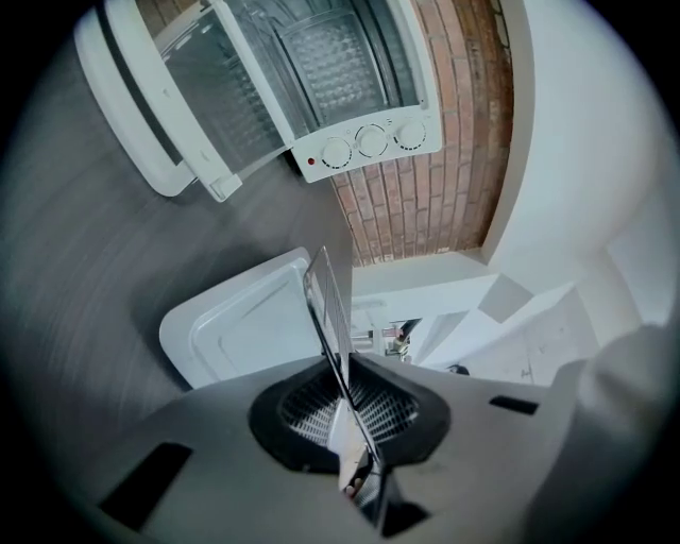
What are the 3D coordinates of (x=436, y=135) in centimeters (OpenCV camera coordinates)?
(15.1, -22.2, 18.7)

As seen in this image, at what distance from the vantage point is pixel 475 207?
1.840 feet

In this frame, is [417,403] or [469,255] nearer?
[417,403]

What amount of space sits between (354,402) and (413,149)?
337 mm

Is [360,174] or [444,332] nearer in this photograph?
[360,174]

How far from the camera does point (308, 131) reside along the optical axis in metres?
0.217

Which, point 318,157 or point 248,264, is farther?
point 318,157

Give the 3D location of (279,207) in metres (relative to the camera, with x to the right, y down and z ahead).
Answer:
(-0.095, -0.102, 0.228)

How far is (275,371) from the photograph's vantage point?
7.5 cm

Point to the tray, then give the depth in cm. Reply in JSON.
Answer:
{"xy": [239, 332], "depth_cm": 13.5}

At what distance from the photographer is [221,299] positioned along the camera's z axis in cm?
10.7

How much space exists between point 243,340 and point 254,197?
0.551 ft

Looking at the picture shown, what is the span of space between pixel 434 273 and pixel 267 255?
2.605 ft

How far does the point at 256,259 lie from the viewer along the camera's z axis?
0.173m

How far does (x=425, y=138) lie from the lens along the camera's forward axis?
0.640 ft

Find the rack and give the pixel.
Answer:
[325, 302]

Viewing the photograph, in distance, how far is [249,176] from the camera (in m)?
0.168

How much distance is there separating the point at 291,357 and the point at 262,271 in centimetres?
12.7

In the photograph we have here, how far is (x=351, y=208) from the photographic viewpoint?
63.3 centimetres
